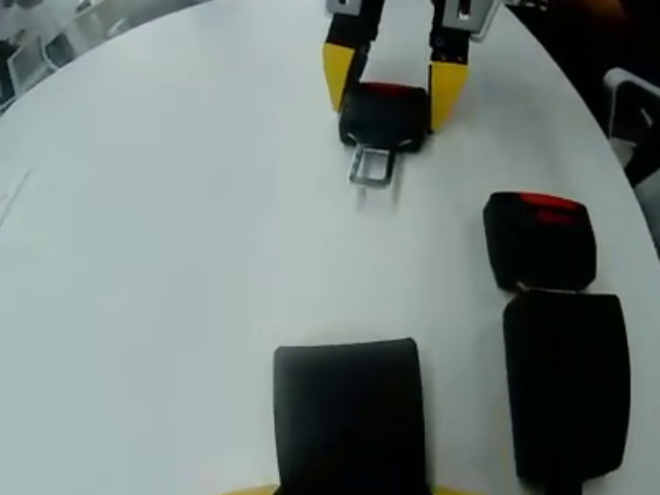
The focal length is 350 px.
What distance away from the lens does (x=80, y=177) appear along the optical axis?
22.5 cm

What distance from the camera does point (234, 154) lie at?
20.7 cm

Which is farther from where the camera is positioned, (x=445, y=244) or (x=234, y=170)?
(x=234, y=170)

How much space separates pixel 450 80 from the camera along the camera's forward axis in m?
0.177

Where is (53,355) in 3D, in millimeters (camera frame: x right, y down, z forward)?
(-164, 51, 148)

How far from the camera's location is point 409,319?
143 millimetres

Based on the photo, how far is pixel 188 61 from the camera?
0.299 m

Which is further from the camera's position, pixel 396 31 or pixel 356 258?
pixel 396 31

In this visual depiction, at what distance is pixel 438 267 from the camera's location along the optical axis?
15.5 centimetres

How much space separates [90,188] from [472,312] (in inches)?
10.43

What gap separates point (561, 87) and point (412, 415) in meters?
0.316

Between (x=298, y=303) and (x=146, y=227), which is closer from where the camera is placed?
(x=298, y=303)

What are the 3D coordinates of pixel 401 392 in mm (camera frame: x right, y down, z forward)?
(21, 42, 92)

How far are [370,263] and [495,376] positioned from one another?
0.076 meters

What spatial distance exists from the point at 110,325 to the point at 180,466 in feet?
0.274

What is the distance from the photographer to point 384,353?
0.324 ft

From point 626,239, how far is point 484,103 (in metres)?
0.135

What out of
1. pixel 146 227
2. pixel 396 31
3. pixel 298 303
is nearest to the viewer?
pixel 298 303

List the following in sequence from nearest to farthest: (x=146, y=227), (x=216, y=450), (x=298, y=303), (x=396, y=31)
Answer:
(x=216, y=450) < (x=298, y=303) < (x=146, y=227) < (x=396, y=31)

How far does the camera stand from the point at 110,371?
0.141 meters

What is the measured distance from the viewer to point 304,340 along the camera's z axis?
0.142 metres

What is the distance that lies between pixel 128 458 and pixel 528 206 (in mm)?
215

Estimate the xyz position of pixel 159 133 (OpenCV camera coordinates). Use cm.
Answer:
(-12.9, -9.4, 23.4)
